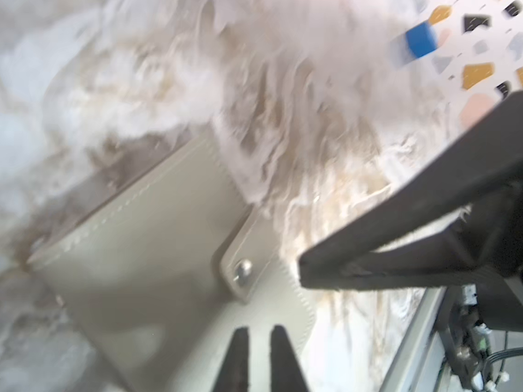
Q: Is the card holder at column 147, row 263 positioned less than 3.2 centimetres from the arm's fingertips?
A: No
